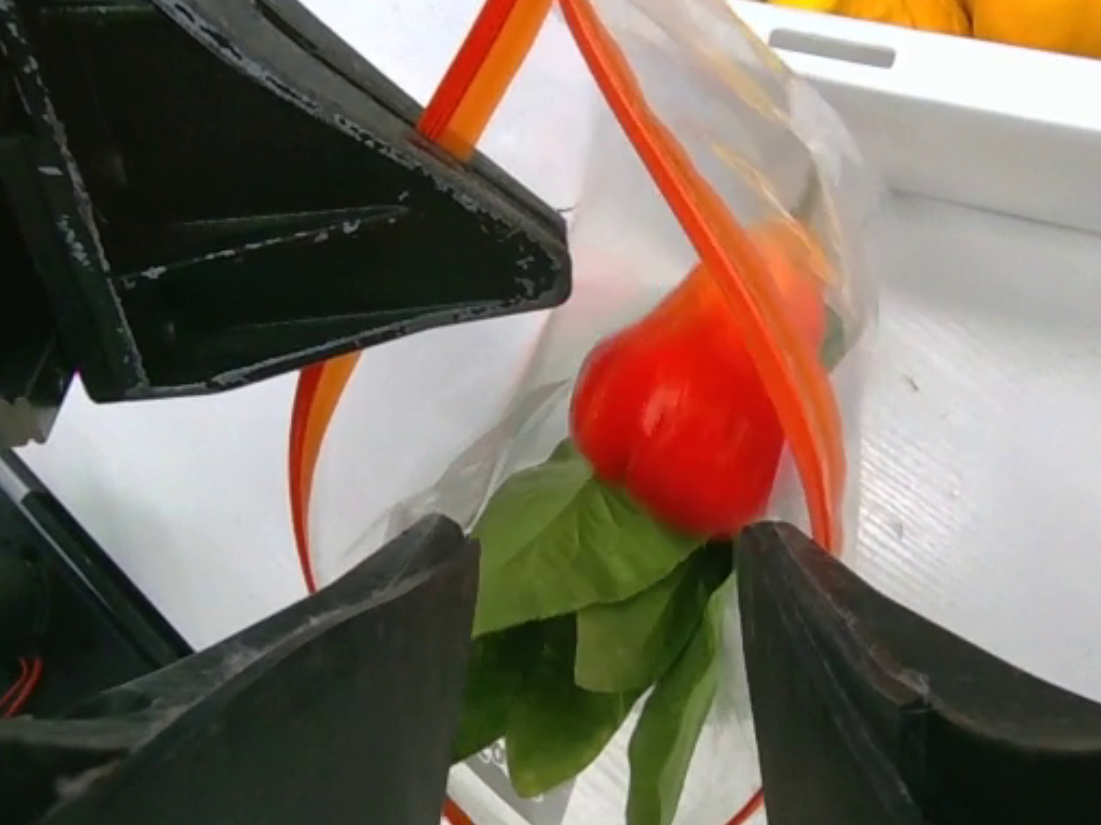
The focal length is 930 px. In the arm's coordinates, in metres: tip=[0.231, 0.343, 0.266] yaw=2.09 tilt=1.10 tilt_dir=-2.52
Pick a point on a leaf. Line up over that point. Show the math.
Leaf: pixel (635, 633)
Where the gripper would land: (658, 553)
Offset right in the image ≈ -0.005 m
Offset up in the image ≈ -0.018 m
Image right, in the arm's axes = (cos(yaw), sin(yaw)) = (cos(2.09), sin(2.09)) = (-0.496, 0.868)
Image up, in the arm's axes = (-sin(yaw), cos(yaw)) = (-0.868, -0.496)
Move = offset right × image right + offset up × image up = -0.005 × (-0.496, 0.868) + (-0.018) × (-0.868, -0.496) = (0.018, 0.005) m
Target = tip + move = (0.231, 0.343) + (0.018, 0.005) = (0.249, 0.348) m
Length of the move = √(0.018² + 0.005²) = 0.019 m
Lined up already (within 0.02 m)? 0.019 < 0.02, so yes
